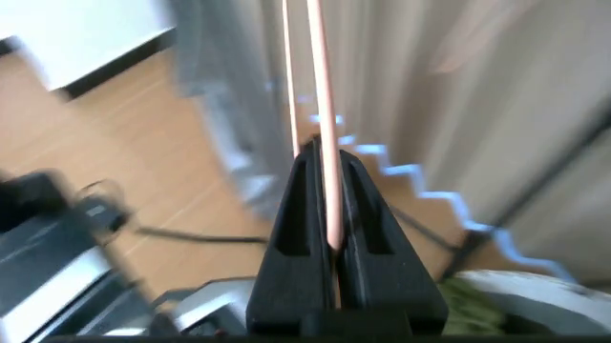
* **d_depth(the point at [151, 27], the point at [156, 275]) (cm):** 78.4
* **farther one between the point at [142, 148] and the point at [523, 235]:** point at [142, 148]
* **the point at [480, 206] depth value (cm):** 113.1
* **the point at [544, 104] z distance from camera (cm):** 71.9
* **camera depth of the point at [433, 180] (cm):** 121.4
